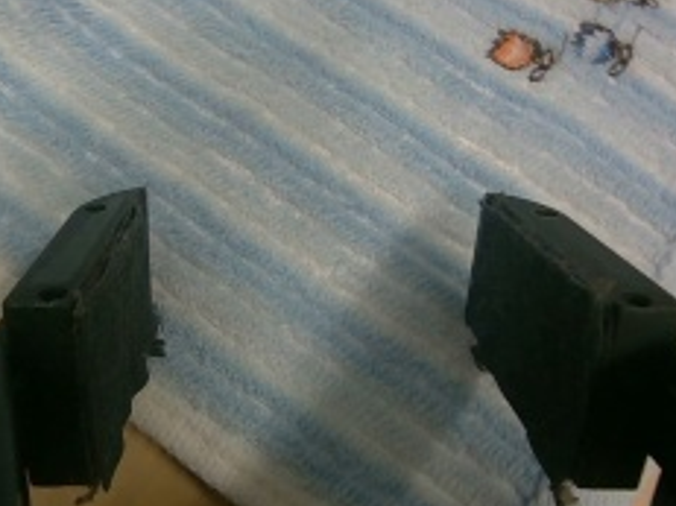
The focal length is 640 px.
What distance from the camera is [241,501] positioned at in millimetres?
99

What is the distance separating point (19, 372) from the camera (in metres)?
0.06

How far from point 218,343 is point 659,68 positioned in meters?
0.10

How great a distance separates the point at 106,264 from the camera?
0.236ft

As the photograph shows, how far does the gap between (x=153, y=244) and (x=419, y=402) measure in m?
0.05

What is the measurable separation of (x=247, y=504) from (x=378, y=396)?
2.7 centimetres

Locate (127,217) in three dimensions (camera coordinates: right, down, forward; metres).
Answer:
(-0.028, -0.005, 0.082)

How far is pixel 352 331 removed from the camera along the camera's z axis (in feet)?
0.35

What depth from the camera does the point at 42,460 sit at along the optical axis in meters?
0.07

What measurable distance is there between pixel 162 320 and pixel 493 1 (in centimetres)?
9.3

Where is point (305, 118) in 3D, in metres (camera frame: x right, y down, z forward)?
(-0.006, -0.026, 0.120)

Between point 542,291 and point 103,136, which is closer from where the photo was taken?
point 542,291

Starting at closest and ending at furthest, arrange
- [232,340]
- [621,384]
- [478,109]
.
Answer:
[621,384], [232,340], [478,109]

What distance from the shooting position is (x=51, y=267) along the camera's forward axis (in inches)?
2.73

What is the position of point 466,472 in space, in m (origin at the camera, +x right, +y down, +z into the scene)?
(0.020, 0.035, 0.106)

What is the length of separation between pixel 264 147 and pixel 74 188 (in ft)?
0.12

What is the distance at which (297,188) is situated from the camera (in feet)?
0.38

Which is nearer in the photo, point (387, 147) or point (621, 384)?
point (621, 384)

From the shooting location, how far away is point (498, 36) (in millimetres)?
131

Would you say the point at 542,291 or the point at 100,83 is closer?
the point at 542,291

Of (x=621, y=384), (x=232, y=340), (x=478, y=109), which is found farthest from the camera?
(x=478, y=109)

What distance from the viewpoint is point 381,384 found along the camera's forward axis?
10.7 cm
